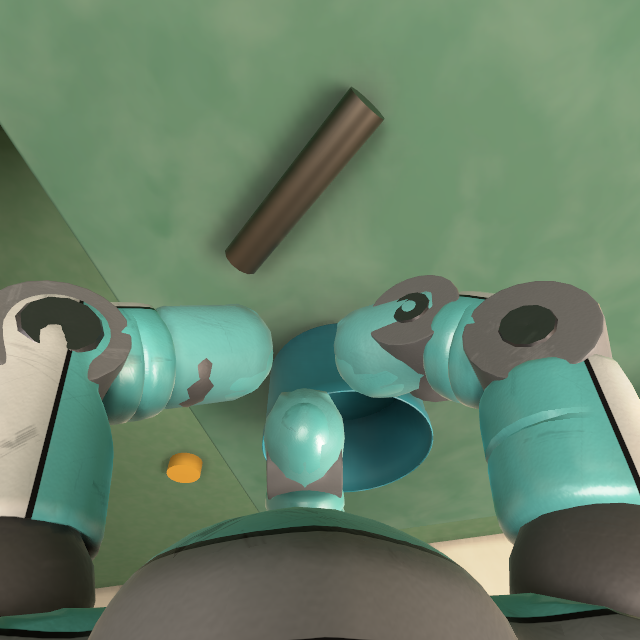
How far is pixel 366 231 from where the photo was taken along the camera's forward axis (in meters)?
0.244

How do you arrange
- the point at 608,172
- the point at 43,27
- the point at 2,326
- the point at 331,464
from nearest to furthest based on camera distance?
1. the point at 2,326
2. the point at 331,464
3. the point at 43,27
4. the point at 608,172

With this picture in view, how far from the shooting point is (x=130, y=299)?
0.881 ft

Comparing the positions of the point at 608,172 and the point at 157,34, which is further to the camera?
the point at 608,172

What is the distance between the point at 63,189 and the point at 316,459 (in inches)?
7.61

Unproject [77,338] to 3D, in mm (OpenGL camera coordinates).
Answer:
(-39, -3, -73)

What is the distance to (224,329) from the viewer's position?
96 millimetres

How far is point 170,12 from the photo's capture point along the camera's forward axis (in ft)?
0.589

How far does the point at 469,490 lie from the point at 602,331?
15.51 inches

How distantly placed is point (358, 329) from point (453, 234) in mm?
167

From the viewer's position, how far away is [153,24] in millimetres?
182

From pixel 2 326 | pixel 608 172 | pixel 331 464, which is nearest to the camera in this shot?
pixel 2 326

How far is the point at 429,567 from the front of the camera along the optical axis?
0.033 meters

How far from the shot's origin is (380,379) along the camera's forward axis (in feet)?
0.326

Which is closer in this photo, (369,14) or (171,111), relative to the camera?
(369,14)

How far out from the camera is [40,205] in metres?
1.019

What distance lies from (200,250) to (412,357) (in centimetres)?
18.3

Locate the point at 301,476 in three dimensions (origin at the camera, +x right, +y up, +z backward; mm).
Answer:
(-5, -43, -123)

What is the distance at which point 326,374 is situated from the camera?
0.821 ft

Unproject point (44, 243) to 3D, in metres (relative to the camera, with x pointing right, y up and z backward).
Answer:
(-0.659, 0.183, -1.080)

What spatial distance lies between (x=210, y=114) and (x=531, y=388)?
18.9 centimetres

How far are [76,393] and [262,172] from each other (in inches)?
6.92

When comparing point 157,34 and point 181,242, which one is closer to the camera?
point 157,34
